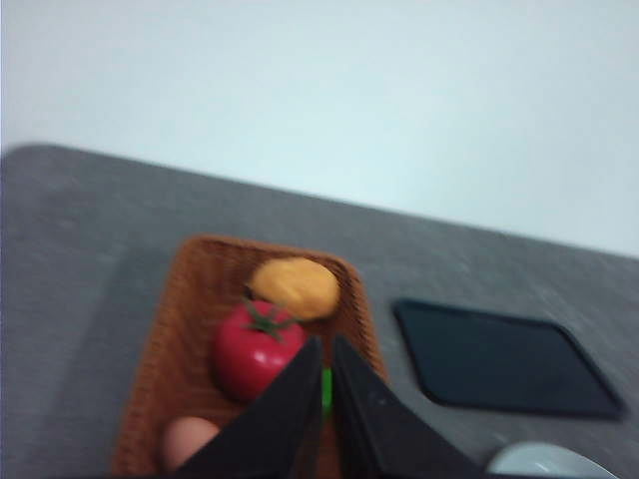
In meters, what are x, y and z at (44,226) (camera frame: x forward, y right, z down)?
(0.535, -0.331, -0.017)

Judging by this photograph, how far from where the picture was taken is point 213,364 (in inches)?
15.41

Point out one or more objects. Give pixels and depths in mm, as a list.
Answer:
- orange fruit (295, 285): 456 mm
- wicker basket (185, 330): 410 mm
- tomato (255, 347): 361 mm

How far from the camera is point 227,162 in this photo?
76.4 cm

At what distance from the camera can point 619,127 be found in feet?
2.687

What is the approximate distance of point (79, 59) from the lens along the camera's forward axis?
0.647 m

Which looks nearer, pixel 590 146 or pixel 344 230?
pixel 344 230

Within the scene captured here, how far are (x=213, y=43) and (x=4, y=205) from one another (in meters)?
0.349

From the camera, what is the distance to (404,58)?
2.310 feet

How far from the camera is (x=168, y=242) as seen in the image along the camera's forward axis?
0.572 m

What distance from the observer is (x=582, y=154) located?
0.840 m

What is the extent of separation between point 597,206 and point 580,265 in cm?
13.3

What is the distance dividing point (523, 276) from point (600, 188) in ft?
0.932

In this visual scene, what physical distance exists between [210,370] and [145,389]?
0.098m

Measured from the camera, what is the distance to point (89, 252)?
1.688ft

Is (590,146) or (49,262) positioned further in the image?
(590,146)

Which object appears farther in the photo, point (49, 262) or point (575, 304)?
point (575, 304)

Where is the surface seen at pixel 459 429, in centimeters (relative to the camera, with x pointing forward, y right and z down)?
(44.7, 13.0, 18.6)
